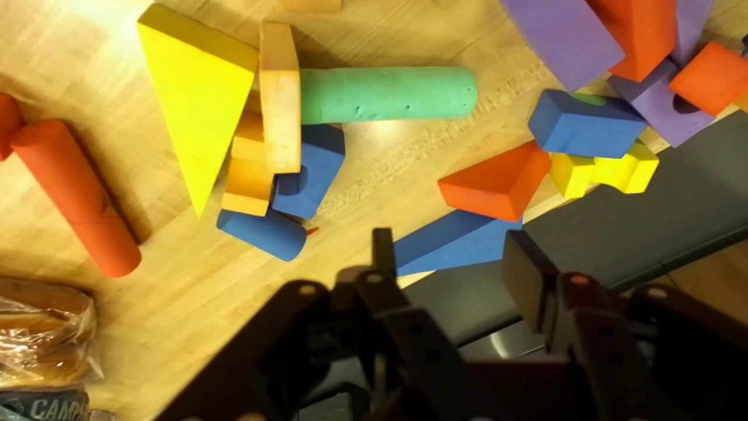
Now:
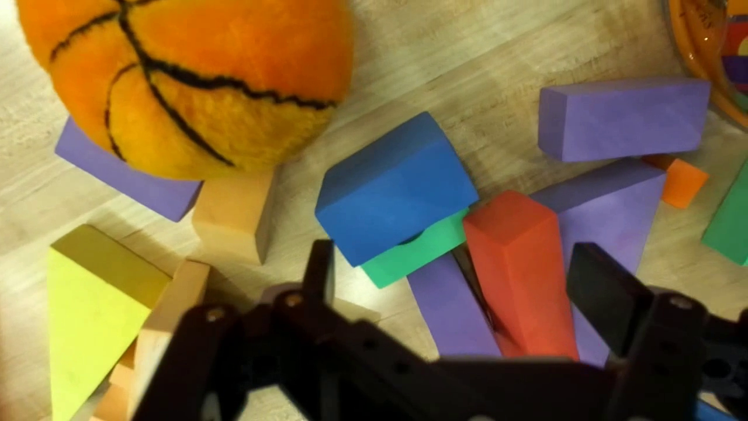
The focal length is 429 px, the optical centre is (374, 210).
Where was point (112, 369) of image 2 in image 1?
[231, 144]
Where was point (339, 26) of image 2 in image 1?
out of view
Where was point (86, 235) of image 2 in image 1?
[162, 13]
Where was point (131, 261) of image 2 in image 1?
[213, 34]
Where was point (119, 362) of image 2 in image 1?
[236, 135]
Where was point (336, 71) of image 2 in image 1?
out of view
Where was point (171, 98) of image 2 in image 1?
out of view
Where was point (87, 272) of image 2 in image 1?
[183, 43]
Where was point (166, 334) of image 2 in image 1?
[286, 75]
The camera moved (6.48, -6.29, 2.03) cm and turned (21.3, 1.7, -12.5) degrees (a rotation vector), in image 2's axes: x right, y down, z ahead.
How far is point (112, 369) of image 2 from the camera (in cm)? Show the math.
In image 1: (231, 144)
Lens distortion: small
Corrected for the turn = (231, 144) rotated by (-21.3, -1.7, 12.5) degrees = (217, 273)
Disparity in x = 217 − 112 = 105 px
Pixels from centre = 217 − 374 = -157 px
Depth = (focal length × move right − pixels from centre × move ahead) ÷ disparity = (429 × 6.48 − (-157) × 2.03) ÷ 105 = (2779.92 − (-318.71)) ÷ 105 = 3098.63 ÷ 105 = 29.5 cm
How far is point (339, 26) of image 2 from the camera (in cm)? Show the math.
In image 1: out of view, so can't triangulate
Estimated depth ≈ 18.4 cm
